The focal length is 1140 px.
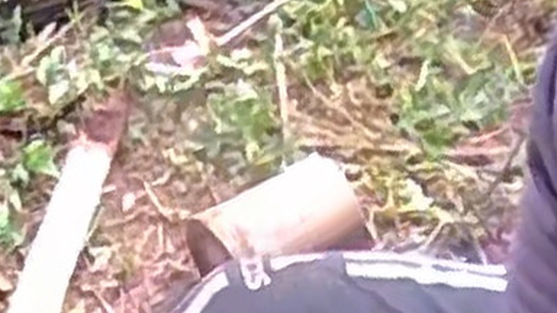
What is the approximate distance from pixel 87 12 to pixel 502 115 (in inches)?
17.04

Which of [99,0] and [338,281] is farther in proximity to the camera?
[99,0]

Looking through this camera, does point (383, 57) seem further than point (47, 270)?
Yes

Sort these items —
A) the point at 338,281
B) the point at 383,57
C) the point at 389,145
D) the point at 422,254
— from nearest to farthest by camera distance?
the point at 338,281 → the point at 422,254 → the point at 389,145 → the point at 383,57

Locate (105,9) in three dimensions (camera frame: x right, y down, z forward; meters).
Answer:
(-0.177, -0.151, 1.160)

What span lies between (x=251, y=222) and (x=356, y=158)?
17.4 centimetres

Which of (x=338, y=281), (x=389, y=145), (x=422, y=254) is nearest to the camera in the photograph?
(x=338, y=281)

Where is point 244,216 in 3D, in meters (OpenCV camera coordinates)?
(-0.026, 0.046, 0.872)

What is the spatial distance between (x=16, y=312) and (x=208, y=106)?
11.06 inches

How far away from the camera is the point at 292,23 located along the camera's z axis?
1.14m

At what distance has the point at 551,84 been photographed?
0.43 metres

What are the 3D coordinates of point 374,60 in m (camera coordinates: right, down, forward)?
(0.095, -0.095, 1.124)

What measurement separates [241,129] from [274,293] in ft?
1.59

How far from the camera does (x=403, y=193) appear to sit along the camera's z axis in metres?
0.98

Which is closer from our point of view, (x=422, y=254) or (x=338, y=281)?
(x=338, y=281)

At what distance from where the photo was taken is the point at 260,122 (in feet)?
3.44

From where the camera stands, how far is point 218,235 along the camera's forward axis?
2.830 ft

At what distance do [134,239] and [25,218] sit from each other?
0.10 metres

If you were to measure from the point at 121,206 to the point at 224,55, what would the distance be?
213 mm

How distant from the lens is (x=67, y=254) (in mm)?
954

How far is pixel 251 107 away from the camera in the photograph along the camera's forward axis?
1066mm

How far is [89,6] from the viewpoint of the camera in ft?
3.84

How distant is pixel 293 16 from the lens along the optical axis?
114.9 cm
